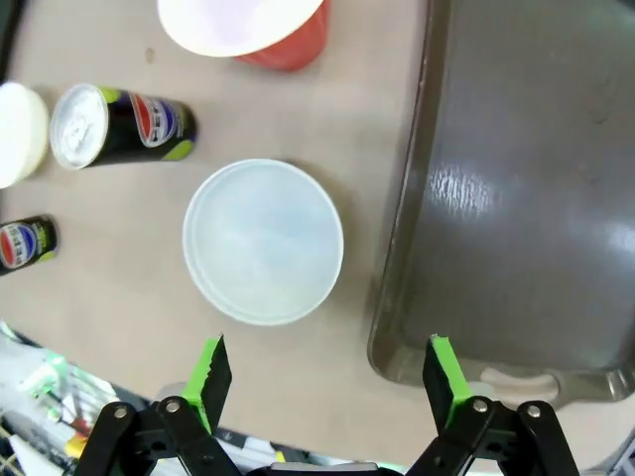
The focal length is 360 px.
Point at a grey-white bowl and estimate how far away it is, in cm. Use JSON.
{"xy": [263, 241], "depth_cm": 28.1}
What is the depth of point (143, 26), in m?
0.259
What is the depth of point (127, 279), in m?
0.315
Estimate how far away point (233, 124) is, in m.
0.266
